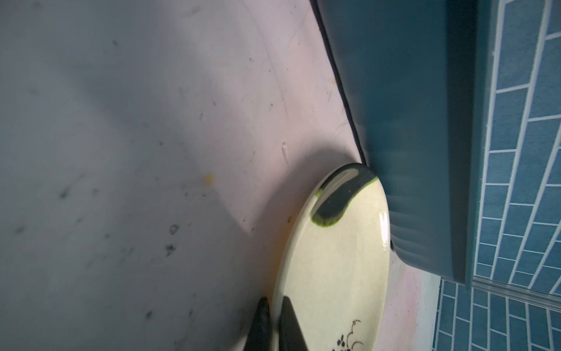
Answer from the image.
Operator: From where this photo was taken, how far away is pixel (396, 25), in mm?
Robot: 93 millimeters
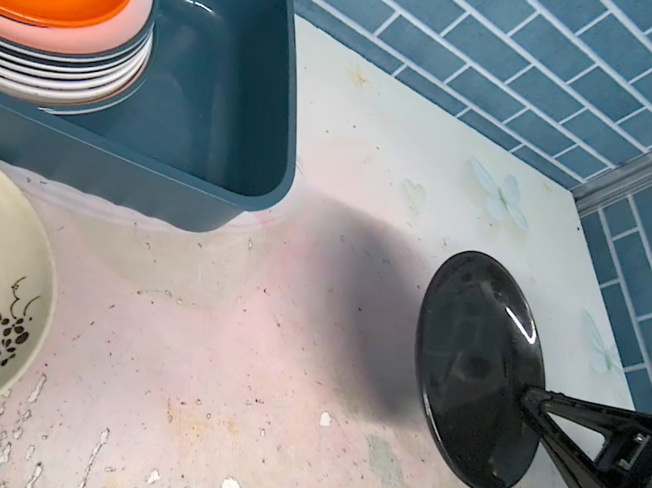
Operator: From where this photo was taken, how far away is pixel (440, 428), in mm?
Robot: 338 millimeters
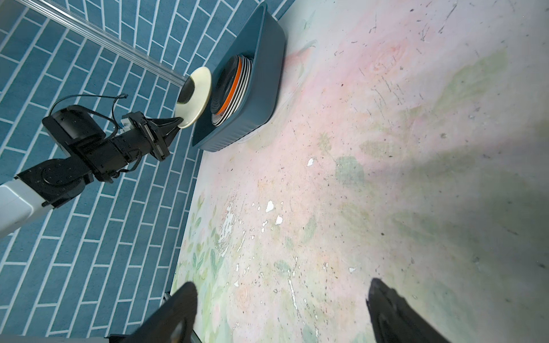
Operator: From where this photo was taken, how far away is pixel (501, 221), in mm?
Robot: 124 millimeters
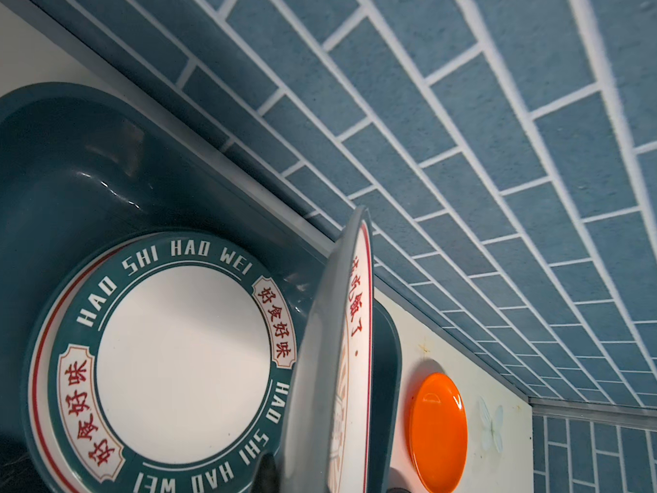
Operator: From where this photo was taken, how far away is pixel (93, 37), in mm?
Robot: 258 millimeters
